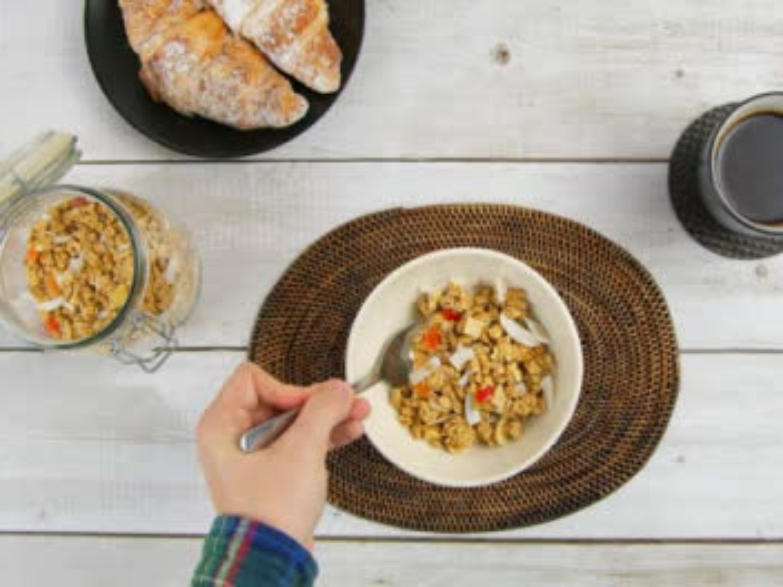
**Question:** What distance is the jar glass lid seen at 16,178 from the camera at in centimeters? Use a full sentence.
**Answer:** Seen from the camera, the jar glass lid seen at 16,178 lies at a depth of 64.0 cm.

**Question:** How far is the round placemat seen at 601,325 from where the picture was taken in centimeters? Use a full sentence.
**Answer:** From the viewpoint of this photo, the round placemat seen at 601,325 is 71.0 cm away.

**Question:** Camera distance of the glass jar seen at 90,272 in centimeters? Use a full sentence.
**Answer:** The glass jar seen at 90,272 sits 64.9 cm from the camera.

**Question:** The metal spoon seen at 381,370 is how far from the camera in centimeters? Use a full sentence.
**Answer:** In this image, the depth of the metal spoon seen at 381,370 is roughly 67.3 cm.

